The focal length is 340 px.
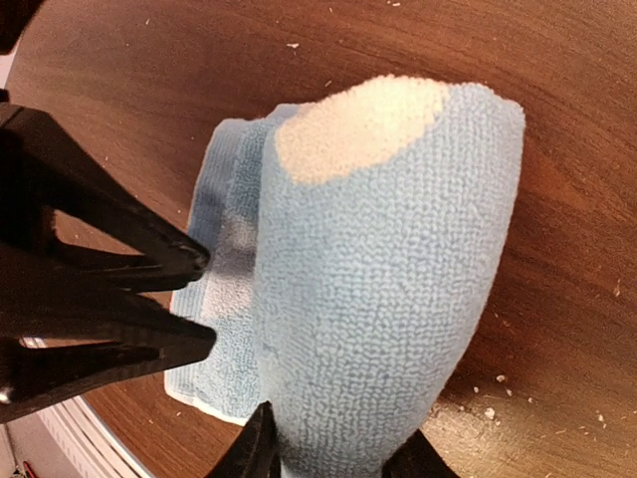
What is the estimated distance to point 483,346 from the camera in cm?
10.8

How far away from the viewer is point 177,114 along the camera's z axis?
0.156 meters

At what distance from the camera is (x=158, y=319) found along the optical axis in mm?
74

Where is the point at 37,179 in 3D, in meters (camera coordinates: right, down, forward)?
(-0.081, -0.016, 0.071)

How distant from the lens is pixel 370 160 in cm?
6.0

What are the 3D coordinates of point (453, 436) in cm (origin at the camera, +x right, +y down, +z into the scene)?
(5.2, 7.9, 11.1)

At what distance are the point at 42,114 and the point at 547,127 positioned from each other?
168 millimetres

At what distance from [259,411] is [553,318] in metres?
0.102

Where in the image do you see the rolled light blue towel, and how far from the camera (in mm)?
[378, 279], 58 mm

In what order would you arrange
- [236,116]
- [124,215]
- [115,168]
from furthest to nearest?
[115,168] > [236,116] > [124,215]

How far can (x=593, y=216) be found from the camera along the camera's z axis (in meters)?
0.092

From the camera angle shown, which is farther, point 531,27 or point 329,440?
point 531,27

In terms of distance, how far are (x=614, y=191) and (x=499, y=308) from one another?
0.202 ft

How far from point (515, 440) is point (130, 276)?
15.7 centimetres

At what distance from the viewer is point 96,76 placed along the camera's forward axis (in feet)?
0.625

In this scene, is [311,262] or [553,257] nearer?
[311,262]

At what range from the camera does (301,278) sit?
0.223 ft

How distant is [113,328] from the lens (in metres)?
0.065
